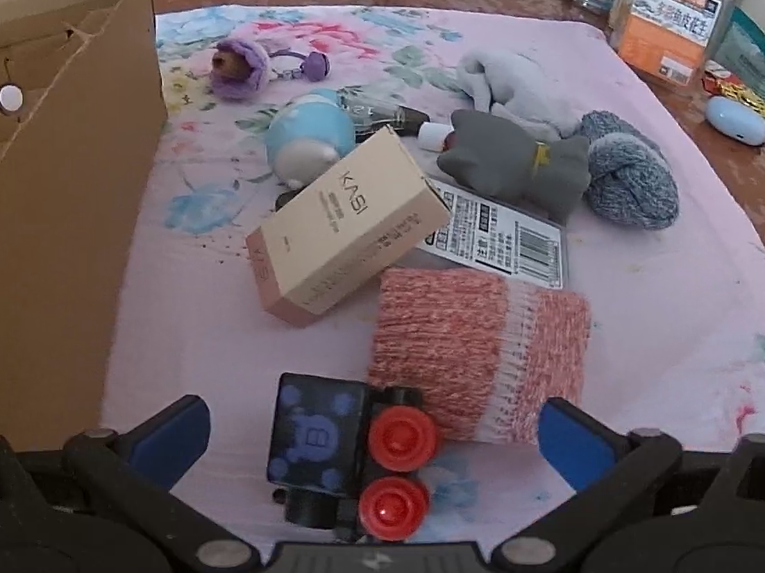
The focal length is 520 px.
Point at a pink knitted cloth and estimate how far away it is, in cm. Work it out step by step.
Pixel: (487, 345)
Edges: (373, 343), (583, 370)
Span in pixels = sqrt((583 - 373)**2 + (370 - 343)**2) = 212 px
Real span ~ 7.5 cm
Depth = focal length * real span / span in pixels = 520 * 7.5 / 212 = 18.4 cm
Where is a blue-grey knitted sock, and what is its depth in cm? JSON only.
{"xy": [634, 189], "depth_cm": 24.0}
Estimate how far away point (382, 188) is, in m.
0.185
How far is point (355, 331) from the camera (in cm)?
21.1
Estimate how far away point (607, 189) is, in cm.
25.3
